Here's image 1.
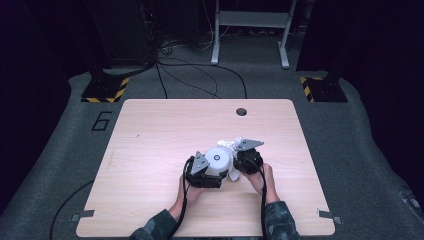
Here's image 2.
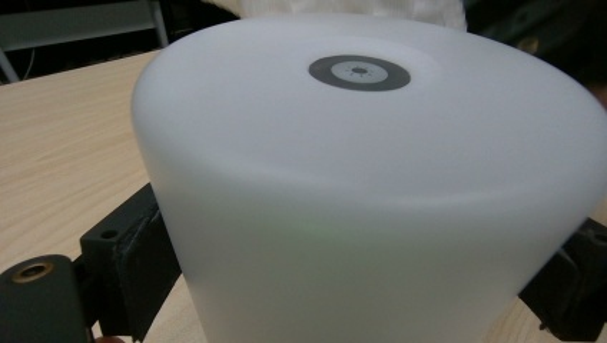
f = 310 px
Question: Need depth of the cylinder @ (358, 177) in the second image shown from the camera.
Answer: 31 mm

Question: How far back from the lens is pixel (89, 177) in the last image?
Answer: 209 mm

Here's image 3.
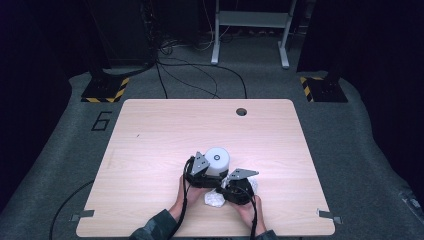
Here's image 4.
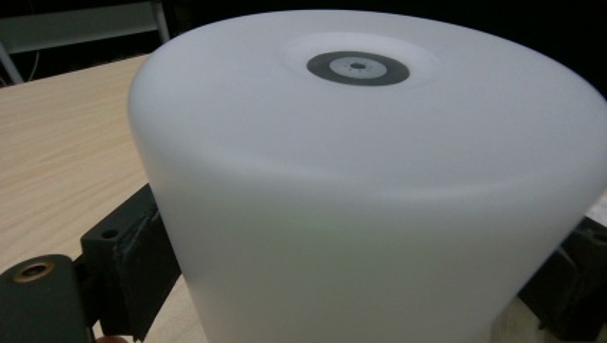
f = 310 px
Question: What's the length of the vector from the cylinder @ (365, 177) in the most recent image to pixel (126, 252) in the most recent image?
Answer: 55 mm

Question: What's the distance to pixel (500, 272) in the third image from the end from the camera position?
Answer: 34 mm

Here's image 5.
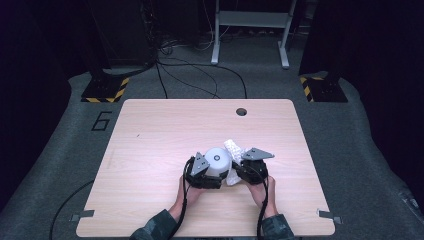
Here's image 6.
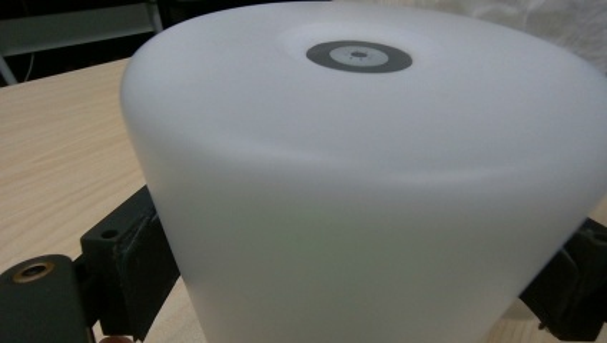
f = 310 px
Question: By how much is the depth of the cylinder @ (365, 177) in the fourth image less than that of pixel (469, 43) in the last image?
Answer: 22 mm

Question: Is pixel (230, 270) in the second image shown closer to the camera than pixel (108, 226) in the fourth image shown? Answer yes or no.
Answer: Yes

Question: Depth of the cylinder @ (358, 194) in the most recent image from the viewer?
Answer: 28 mm

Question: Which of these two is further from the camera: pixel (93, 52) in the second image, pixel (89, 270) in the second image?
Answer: Pixel (93, 52) in the second image

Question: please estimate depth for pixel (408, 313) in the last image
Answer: 39 mm

